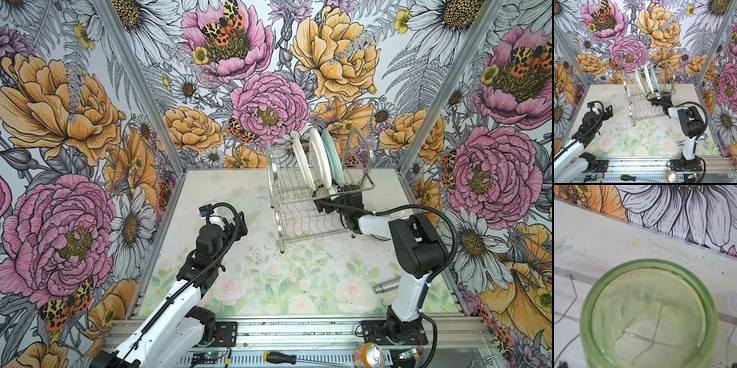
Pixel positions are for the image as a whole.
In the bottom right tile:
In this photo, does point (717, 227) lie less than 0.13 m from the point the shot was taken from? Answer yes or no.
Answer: No.
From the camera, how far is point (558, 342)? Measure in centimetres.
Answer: 21.5 cm.
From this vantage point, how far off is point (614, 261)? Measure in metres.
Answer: 0.307 m.
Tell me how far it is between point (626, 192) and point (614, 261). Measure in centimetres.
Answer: 16.6 cm.
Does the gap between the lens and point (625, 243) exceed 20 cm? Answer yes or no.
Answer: Yes.
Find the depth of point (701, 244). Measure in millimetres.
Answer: 359 mm.
